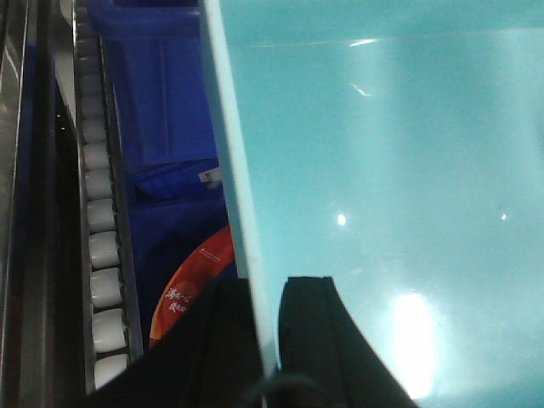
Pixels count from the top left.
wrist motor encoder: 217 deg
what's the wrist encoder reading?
217 degrees
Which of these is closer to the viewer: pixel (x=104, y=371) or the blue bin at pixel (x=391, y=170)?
The blue bin at pixel (x=391, y=170)
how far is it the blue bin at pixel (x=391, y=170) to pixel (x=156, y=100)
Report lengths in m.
Approx. 0.249 meters
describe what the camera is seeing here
A dark two-fingered gripper is at the rim of a shiny light teal container, with a blue bin, a red-orange item with white writing and a row of white rollers to the left.
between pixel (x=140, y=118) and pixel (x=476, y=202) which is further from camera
Pixel (x=140, y=118)
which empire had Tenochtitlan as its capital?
The Aztec Empire
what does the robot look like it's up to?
It seems to be gripping or about to grip the edge of a teal container.
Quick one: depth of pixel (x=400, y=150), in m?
Approx. 0.224 meters
